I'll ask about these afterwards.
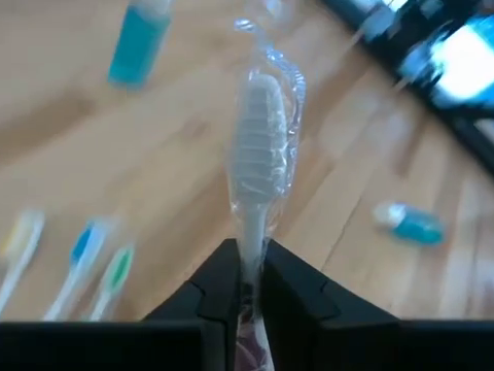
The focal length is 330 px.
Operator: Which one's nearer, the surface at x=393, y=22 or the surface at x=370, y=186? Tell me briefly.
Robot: the surface at x=370, y=186
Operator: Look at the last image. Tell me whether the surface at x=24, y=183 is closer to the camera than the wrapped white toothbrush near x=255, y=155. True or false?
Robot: False
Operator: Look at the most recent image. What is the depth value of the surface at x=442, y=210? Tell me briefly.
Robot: Roughly 45.8 centimeters from the viewpoint.
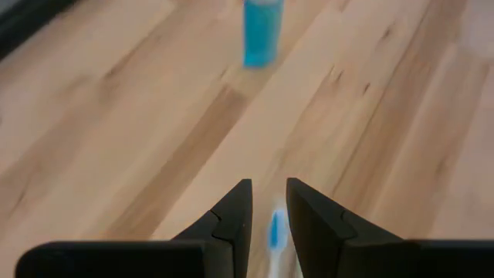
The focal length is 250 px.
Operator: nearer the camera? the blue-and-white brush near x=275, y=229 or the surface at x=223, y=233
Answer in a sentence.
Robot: The surface at x=223, y=233 is closer.
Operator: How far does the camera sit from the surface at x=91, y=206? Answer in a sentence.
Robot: The surface at x=91, y=206 sits about 19.0 centimeters away.
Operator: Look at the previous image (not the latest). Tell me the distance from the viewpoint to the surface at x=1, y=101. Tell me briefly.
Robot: Depth: 21.5 centimeters.
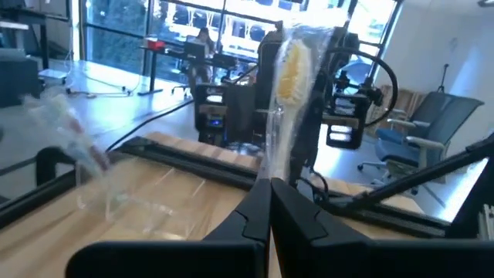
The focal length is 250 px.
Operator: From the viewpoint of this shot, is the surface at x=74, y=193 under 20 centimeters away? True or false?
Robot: False
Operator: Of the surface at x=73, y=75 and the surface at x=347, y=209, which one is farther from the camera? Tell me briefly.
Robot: Looks like the surface at x=73, y=75.
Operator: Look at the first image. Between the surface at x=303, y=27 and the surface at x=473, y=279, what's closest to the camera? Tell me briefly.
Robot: Closer: the surface at x=473, y=279
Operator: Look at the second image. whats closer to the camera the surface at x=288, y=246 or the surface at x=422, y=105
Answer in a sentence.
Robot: That would be the surface at x=288, y=246.
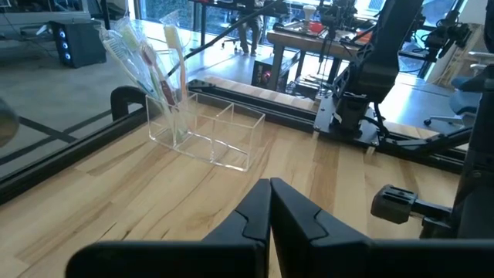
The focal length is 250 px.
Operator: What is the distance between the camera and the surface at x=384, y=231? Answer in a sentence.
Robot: It's 31.6 centimeters away.
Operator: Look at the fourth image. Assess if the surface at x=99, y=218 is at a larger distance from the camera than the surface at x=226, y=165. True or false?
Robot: False
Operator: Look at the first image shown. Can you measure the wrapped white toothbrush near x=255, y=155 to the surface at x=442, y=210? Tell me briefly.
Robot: Around 45.1 centimeters.
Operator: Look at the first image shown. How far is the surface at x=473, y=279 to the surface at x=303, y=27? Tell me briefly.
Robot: 39.8 centimeters or so.
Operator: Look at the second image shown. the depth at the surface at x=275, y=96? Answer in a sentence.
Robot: I'd say 23.0 centimeters.
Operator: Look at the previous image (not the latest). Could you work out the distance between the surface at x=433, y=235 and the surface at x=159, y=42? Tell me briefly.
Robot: 401.0 centimeters or so.
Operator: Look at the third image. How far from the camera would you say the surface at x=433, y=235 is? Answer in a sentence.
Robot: The camera is 50.3 centimeters from the surface at x=433, y=235.
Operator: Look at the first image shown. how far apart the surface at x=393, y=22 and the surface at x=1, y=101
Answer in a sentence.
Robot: I'd say 56.3 centimeters.
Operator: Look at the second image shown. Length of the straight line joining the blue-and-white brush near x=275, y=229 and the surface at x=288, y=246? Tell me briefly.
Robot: Looks like 1.5 centimeters.
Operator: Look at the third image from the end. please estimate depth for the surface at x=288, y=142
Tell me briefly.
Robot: 21.4 centimeters from the camera.
